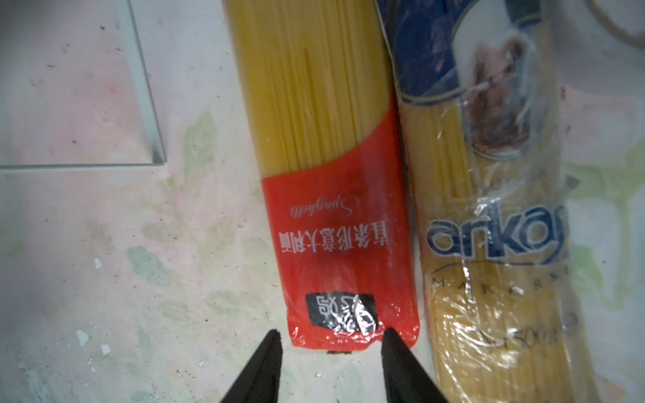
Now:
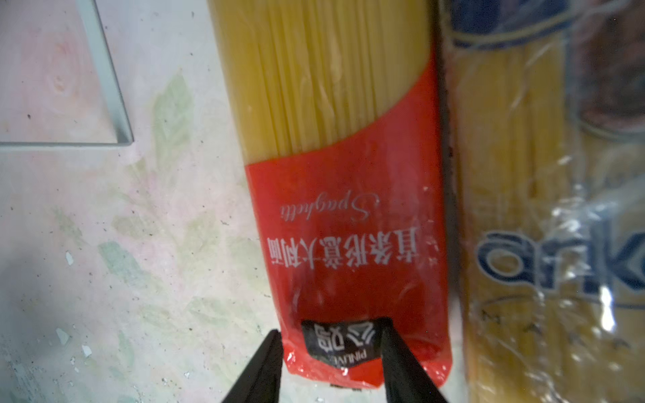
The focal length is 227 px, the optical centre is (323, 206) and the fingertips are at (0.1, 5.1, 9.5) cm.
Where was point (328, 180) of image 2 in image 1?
[325, 187]
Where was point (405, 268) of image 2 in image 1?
[380, 250]
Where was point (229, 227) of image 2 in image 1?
[243, 229]
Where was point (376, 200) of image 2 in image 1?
[357, 201]
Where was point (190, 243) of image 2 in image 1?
[210, 244]
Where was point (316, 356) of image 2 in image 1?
[317, 323]
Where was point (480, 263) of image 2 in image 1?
[429, 243]
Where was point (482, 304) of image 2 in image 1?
[432, 273]
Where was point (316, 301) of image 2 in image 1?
[317, 277]
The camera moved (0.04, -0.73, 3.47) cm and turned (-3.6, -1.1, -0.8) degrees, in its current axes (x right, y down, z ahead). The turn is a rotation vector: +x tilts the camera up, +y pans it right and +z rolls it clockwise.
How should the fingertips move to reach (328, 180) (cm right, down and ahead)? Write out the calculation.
In image 1: (325, 187)
Lens distortion: small
Corrected for the turn = (325, 187) rotated by (3.6, 1.1, 0.8) degrees = (330, 173)
Shift in y = 173 - 180 = -7 px, too small to triangulate
Estimated depth: about 7.8 cm
Right of the camera = (x - centre x) * depth / focal length = (328 - 323) * 7.8 / 227 = 0.2 cm
Down from the camera = (y - centre y) * depth / focal length = (180 - 206) * 7.8 / 227 = -0.9 cm
Offset = (right, down, depth) - fingertips = (0.2, -0.9, 7.8) - (0.1, 5.1, 9.5) = (0.1, -6.0, -1.7) cm
Between the fingers? no
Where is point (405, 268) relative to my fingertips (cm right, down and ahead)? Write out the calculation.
In image 1: (380, 250)
Lens distortion: small
Corrected for the turn = (380, 250) rotated by (3.6, 1.1, 0.8) degrees = (384, 236)
Shift in y = 236 - 268 = -32 px
Pixels from centre = 236 - 206 = 30 px
Depth = (focal length * move down - pixels from centre * move ahead) / shift = (227 * (-0.73) - 30 * 3.47) / (-32) = (-165.71 - 104.1) / (-32) = -269.81 / (-32) = 8.4 cm
Right of the camera: about 3.1 cm
Down from the camera: about 2.1 cm
Offset = (right, down, depth) - fingertips = (3.1, 2.1, 8.4) - (0.1, 5.1, 9.5) = (3.0, -3.0, -1.1) cm
Between the fingers? no
